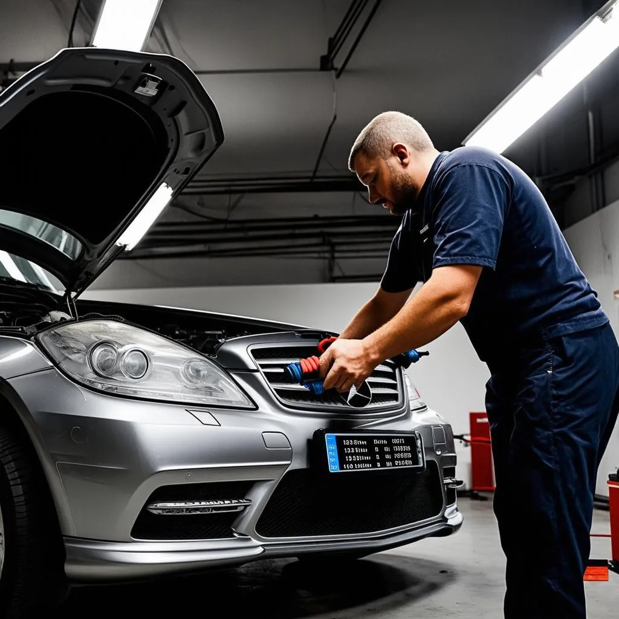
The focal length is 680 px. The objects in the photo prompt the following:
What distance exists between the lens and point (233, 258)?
898 cm

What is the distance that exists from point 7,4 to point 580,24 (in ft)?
13.3

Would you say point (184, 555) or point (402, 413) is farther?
point (402, 413)

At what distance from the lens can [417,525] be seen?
7.30 ft

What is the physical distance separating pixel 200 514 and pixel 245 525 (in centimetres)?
13

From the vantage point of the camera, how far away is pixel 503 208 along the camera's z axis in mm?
1434

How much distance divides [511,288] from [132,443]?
37.9 inches

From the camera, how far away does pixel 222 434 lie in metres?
1.77

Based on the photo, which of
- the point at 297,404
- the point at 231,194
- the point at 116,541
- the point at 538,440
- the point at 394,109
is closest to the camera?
the point at 538,440

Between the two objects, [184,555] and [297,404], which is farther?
[297,404]

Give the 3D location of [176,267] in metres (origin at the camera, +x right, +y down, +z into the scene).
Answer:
(-1.76, -0.56, 9.01)

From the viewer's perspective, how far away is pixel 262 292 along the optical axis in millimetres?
7258

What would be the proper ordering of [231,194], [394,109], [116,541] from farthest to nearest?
1. [231,194]
2. [394,109]
3. [116,541]

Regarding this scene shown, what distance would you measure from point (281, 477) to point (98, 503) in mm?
476

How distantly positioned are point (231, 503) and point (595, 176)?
605cm

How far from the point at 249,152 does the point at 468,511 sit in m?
4.42

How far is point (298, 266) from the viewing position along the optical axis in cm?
900

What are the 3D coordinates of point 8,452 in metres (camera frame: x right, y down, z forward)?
(-0.77, 0.37, 1.74)

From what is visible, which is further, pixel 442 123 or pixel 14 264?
pixel 442 123

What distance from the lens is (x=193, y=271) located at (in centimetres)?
898

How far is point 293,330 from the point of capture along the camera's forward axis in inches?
91.5

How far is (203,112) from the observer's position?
227 cm

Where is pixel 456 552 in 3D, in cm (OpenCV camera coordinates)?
(71, 118, 330)
